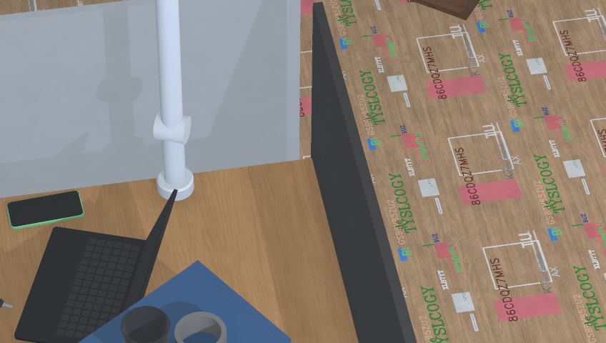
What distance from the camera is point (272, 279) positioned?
14.458 feet

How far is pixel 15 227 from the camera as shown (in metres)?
4.49

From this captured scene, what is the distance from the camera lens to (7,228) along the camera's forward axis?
177.07 inches

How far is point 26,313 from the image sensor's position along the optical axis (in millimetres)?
4325

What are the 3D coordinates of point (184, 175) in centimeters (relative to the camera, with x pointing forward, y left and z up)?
(453.2, 25.3, -0.8)

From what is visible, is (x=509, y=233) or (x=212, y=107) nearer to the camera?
(x=212, y=107)

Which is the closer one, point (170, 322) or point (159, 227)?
point (170, 322)

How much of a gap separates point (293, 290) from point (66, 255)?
1.573 feet

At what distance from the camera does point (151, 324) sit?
12.643ft

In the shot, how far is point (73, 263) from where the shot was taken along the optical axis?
4.42m

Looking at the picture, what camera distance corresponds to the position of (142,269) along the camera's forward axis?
4.29m

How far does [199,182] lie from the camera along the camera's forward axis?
4.59 m

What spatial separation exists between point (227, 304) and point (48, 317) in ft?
1.69

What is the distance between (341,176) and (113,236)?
1.793 feet

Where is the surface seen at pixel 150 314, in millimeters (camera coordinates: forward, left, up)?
(3837, 275, -257)

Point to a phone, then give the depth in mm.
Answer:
(45, 209), 4523 mm

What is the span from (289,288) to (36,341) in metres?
0.53

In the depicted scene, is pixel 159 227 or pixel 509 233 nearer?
pixel 159 227
